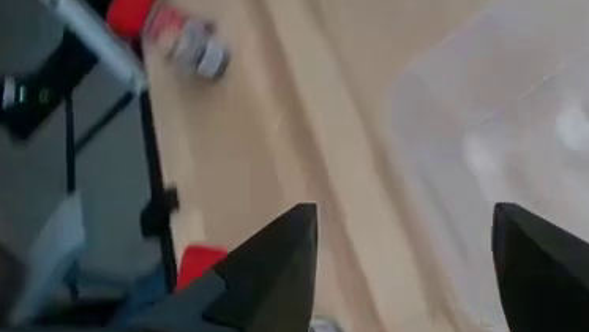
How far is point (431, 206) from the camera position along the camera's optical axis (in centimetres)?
32.2

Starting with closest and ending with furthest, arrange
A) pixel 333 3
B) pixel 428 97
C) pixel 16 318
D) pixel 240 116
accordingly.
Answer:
pixel 428 97 → pixel 333 3 → pixel 240 116 → pixel 16 318

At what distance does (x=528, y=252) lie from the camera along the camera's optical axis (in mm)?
84

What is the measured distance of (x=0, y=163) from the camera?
302.2 cm

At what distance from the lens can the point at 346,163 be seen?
378 millimetres

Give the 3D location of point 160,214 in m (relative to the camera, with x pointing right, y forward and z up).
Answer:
(-0.125, 0.513, -0.045)

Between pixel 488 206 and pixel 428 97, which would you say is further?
pixel 428 97

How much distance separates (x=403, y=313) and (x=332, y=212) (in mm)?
90

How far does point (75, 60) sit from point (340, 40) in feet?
1.509

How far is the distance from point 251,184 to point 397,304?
0.169m

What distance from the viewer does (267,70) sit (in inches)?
18.19

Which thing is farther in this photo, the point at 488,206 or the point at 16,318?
the point at 16,318

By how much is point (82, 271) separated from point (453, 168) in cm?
77.1

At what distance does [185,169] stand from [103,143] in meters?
1.944

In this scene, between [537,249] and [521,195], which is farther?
[521,195]

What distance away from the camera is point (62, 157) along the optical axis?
8.297 feet

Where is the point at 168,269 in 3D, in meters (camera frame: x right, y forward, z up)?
(-0.113, 0.496, -0.094)

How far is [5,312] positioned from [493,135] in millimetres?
818

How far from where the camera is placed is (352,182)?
0.370 meters

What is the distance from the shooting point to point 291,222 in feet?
0.310

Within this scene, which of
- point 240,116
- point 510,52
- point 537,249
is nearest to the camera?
point 537,249

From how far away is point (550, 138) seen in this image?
27.9 centimetres

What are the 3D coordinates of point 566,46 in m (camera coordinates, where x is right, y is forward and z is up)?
(0.160, 0.283, 0.070)
